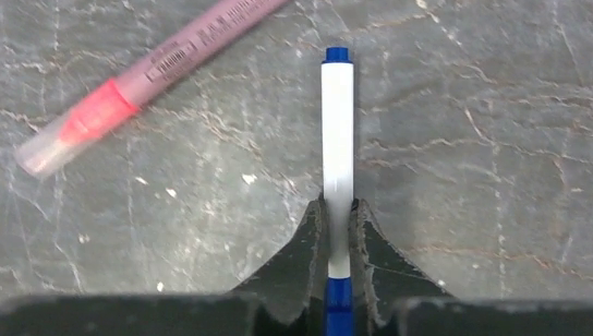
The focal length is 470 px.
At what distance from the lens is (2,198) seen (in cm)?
16.8

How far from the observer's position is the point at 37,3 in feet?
0.517

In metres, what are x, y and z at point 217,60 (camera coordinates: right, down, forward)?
(-0.025, -0.034, 0.153)

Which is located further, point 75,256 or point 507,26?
point 75,256

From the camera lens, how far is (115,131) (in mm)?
161

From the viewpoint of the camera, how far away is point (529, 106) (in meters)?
0.143

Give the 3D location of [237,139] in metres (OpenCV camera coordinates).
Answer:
(-0.019, -0.009, 0.156)

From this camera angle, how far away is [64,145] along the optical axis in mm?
153

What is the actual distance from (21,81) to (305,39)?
94 millimetres

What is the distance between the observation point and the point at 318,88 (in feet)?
0.494

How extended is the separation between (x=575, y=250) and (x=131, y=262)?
0.487ft

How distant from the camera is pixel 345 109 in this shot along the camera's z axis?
143mm

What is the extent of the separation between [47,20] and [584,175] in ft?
0.592

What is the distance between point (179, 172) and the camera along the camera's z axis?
160 millimetres

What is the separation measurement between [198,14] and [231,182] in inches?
2.15

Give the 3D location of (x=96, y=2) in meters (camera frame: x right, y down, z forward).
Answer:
(-0.063, -0.053, 0.155)

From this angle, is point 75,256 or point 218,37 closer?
point 218,37

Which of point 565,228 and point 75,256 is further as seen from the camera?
point 75,256

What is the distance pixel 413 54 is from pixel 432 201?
4.8 cm

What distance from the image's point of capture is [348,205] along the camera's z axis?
141 millimetres

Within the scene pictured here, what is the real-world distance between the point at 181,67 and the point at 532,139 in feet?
0.369
